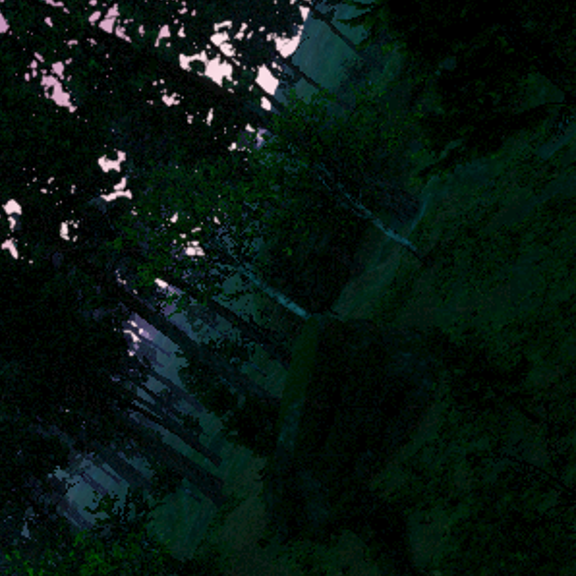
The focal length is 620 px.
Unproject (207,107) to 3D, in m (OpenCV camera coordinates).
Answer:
(-6.79, -14.41, 50.85)

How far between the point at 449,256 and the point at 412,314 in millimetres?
3206

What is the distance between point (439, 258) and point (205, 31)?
126ft

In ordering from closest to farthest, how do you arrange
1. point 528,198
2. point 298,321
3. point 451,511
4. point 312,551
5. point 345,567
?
point 451,511
point 345,567
point 312,551
point 528,198
point 298,321

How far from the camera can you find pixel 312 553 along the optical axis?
2333 centimetres

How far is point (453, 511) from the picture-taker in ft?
58.1

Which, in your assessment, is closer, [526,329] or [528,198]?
[526,329]

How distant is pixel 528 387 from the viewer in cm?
1956

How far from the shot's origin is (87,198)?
51845 millimetres

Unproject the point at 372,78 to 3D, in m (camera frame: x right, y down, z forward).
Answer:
(8.78, -23.72, 76.63)

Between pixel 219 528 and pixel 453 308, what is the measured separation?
18523 mm

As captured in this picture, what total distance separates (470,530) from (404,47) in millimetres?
12585

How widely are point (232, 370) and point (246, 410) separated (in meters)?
13.9

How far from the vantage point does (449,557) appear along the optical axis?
52.3 feet

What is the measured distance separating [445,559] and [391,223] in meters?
39.5

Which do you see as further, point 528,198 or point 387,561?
point 528,198

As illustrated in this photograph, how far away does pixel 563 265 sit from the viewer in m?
23.0

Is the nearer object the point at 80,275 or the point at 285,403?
the point at 285,403

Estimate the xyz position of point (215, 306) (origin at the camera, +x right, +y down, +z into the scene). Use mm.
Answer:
(-5905, 1535, 48537)

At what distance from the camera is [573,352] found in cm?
1916

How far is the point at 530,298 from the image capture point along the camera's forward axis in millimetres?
23220

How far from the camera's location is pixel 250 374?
217 ft

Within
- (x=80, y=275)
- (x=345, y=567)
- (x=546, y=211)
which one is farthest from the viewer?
(x=80, y=275)
